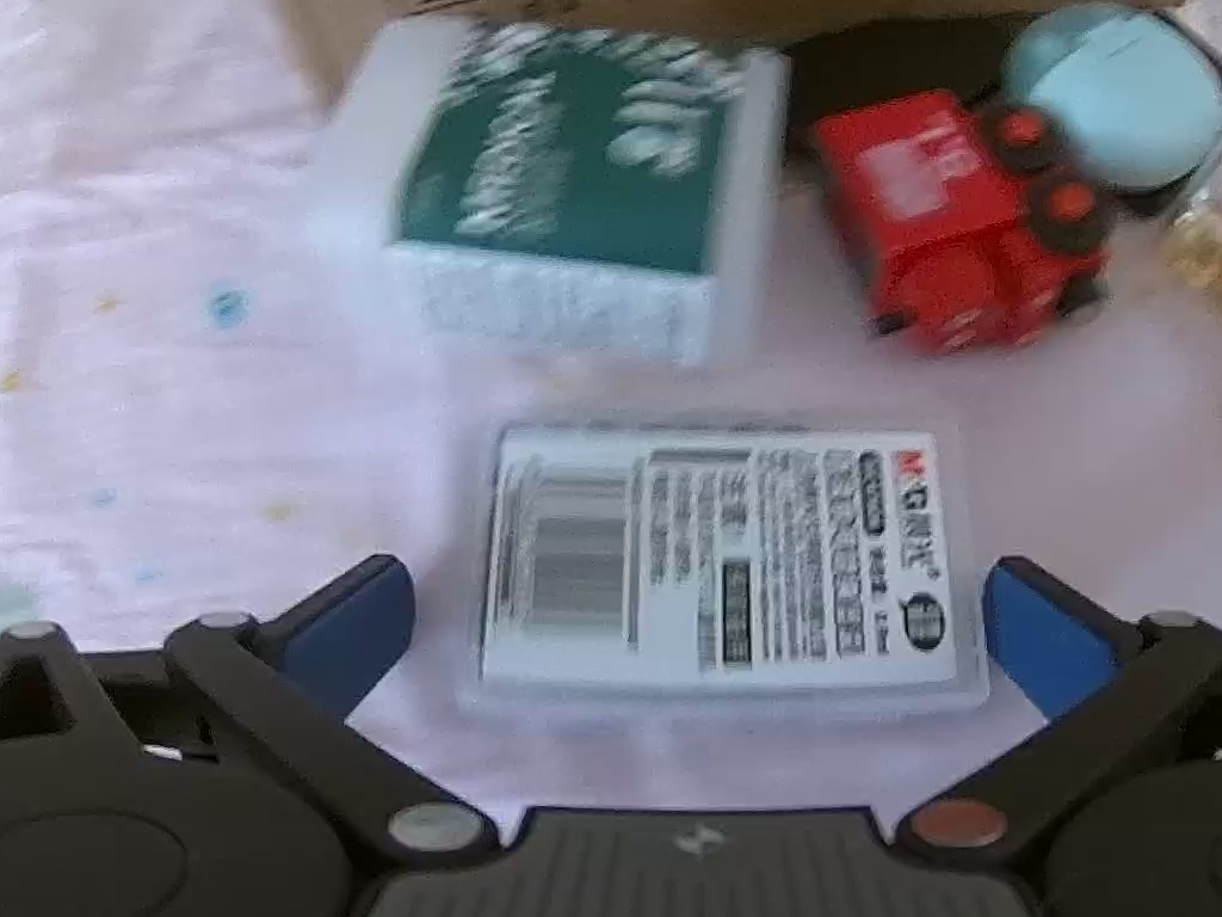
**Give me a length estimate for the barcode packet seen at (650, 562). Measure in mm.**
Tip to tip, the barcode packet seen at (650, 562) measures about 80 mm.

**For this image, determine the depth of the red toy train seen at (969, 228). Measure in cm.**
Seen from the camera, the red toy train seen at (969, 228) lies at a depth of 15.7 cm.

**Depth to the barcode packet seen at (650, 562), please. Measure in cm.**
In camera coordinates, the barcode packet seen at (650, 562) has a depth of 14.7 cm.

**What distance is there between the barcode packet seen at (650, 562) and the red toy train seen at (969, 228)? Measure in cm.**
The vector from the barcode packet seen at (650, 562) to the red toy train seen at (969, 228) has a length of 8.2 cm.

